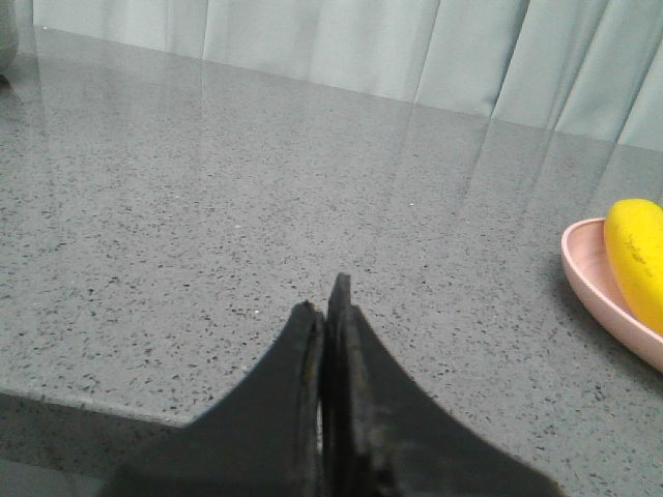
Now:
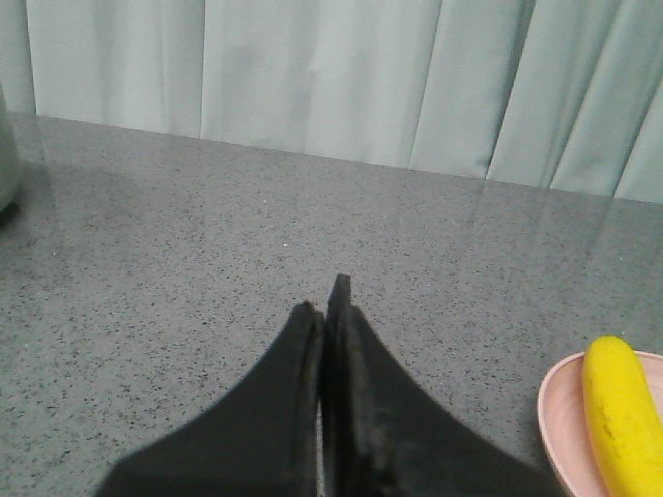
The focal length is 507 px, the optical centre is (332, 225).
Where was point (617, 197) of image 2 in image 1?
[621, 143]
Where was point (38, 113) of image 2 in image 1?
[36, 21]
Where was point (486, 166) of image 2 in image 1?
[492, 103]
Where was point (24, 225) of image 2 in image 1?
[18, 93]
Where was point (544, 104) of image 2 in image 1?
[555, 38]
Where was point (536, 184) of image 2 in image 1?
[541, 126]
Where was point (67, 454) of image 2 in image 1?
[62, 246]
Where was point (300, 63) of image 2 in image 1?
out of view
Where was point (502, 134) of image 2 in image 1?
[511, 68]
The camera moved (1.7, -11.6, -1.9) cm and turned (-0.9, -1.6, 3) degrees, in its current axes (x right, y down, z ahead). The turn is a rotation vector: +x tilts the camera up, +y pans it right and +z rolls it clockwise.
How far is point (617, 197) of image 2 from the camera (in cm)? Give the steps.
Match in image 1: (621, 143)
Lens distortion: small
Corrected for the turn = (621, 143) rotated by (0.9, 1.6, -3) degrees = (636, 118)
Shift in y = 118 - 197 = -79 px
Pixels from centre = 118 - 225 = -107 px
Depth = (focal length * move down - pixels from centre * move ahead) / shift = (507 * (-11.6) - (-107) * (-1.9)) / (-79) = (-5881.2 - 203.3) / (-79) = -6084.5 / (-79) = 77.0 cm
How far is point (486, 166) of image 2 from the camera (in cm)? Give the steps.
Match in image 1: (492, 103)
Lens distortion: small
Corrected for the turn = (492, 103) rotated by (0.9, 1.6, -3) degrees = (501, 85)
Shift in y = 85 - 166 = -81 px
Pixels from centre = 85 - 225 = -140 px
Depth = (focal length * move down - pixels from centre * move ahead) / shift = (507 * (-11.6) - (-140) * (-1.9)) / (-81) = (-5881.2 - 266) / (-81) = -6147.2 / (-81) = 75.9 cm
